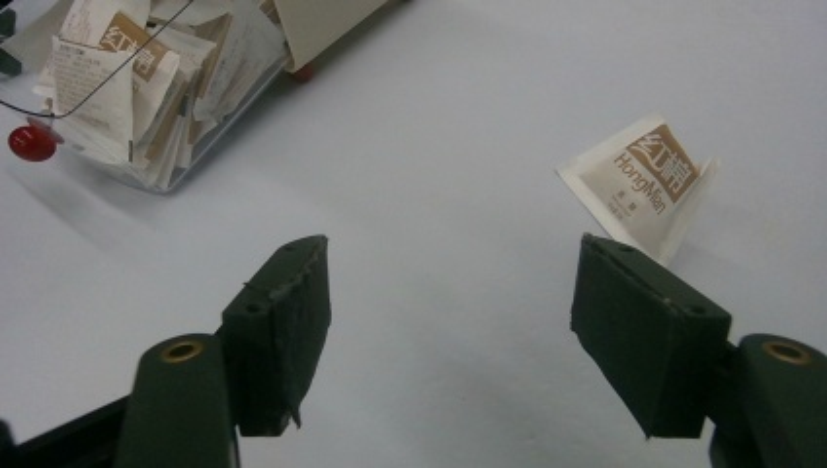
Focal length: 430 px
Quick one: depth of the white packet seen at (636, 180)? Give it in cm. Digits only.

17.9

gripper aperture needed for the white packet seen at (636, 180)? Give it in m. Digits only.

0.044

